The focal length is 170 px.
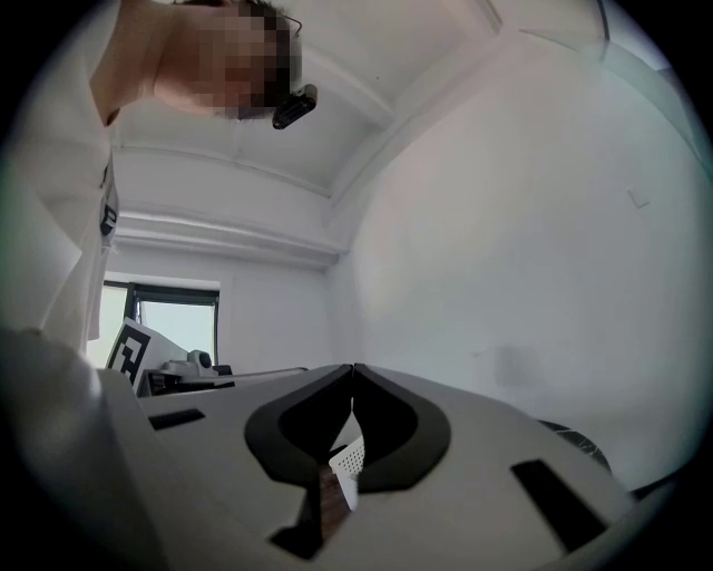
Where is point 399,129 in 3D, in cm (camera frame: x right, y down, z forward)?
(37.5, -139.8, 119.3)

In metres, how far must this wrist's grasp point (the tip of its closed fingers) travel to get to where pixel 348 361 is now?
1.517

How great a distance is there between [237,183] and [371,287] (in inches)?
71.12

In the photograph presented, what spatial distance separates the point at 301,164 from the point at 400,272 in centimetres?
185.0

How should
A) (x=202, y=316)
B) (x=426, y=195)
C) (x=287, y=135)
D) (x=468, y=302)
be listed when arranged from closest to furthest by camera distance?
(x=468, y=302)
(x=426, y=195)
(x=202, y=316)
(x=287, y=135)

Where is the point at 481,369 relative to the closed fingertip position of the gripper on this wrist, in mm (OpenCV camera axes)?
(600, 359, 542)

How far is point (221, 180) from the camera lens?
4.375ft

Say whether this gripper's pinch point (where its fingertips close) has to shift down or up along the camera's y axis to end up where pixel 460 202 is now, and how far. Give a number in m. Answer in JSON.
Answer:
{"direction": "up", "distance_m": 0.492}

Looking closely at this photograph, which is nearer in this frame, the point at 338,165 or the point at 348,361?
the point at 348,361

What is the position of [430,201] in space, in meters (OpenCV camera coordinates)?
(0.441, -0.502, 0.921)

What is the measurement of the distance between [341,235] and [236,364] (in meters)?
1.510

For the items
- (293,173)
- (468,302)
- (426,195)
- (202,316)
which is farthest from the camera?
(293,173)

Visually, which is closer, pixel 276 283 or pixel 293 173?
pixel 276 283

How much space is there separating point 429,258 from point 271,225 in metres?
1.102

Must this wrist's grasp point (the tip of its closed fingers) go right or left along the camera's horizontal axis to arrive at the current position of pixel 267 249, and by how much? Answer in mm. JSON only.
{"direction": "left", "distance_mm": 743}

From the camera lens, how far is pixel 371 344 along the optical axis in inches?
49.19

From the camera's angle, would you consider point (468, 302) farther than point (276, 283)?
No

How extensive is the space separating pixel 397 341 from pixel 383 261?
22.33 inches

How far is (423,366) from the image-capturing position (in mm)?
896

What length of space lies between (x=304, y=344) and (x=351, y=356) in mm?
465

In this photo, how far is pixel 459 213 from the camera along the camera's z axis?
78.4 cm

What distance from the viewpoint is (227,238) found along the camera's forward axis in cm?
104.9

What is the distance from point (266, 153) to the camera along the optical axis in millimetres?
1540

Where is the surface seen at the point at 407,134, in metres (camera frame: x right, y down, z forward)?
(0.410, -1.249, 1.106)

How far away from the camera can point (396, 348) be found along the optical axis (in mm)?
1068

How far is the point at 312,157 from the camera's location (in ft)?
5.648

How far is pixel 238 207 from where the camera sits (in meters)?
1.389
